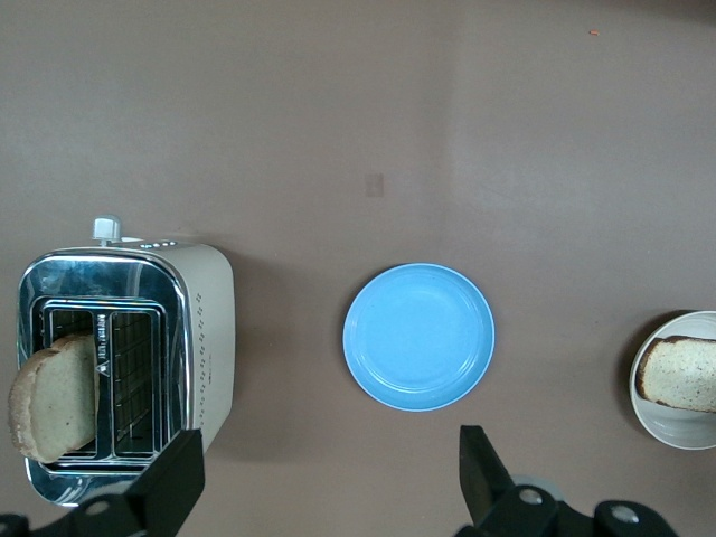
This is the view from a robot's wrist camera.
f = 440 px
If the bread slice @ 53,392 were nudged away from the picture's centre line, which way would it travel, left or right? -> left
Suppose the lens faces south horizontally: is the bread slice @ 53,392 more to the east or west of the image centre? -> east
